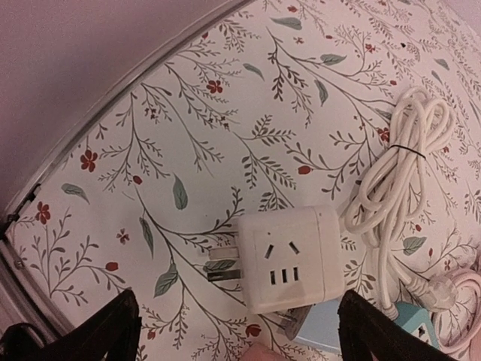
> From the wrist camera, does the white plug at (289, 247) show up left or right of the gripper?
right
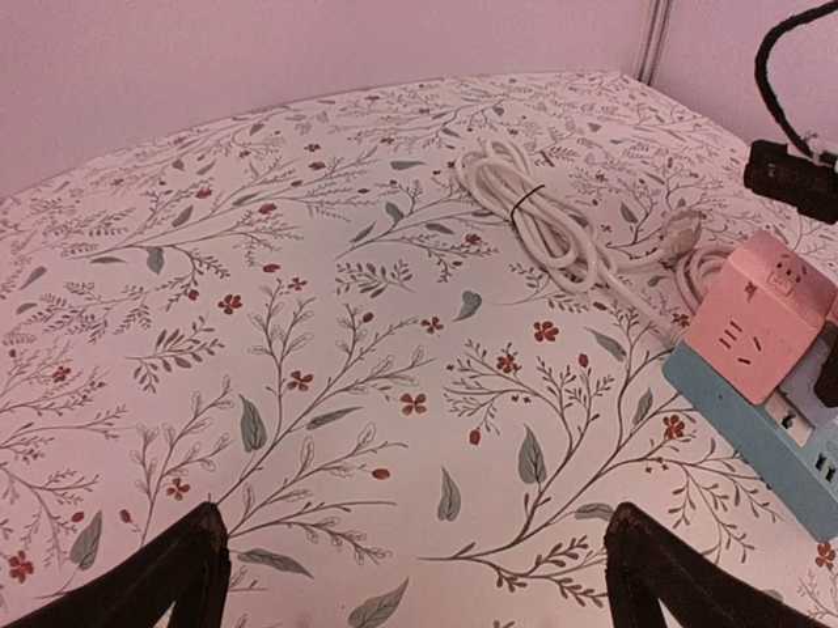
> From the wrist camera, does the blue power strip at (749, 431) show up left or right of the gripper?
right
